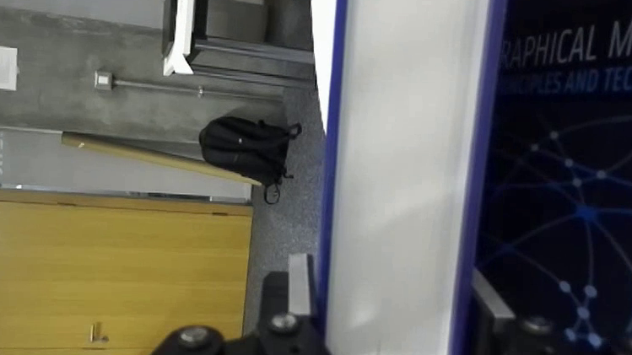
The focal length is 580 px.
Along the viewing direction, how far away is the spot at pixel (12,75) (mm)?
2931 mm, roughly.
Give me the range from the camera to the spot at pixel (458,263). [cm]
About 14.4 cm from the camera.
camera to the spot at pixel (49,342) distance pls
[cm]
Roughly 341.2 cm from the viewpoint.
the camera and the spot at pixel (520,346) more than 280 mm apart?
No.
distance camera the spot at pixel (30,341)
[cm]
Around 337.6 cm.
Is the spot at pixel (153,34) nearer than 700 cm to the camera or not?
Yes.
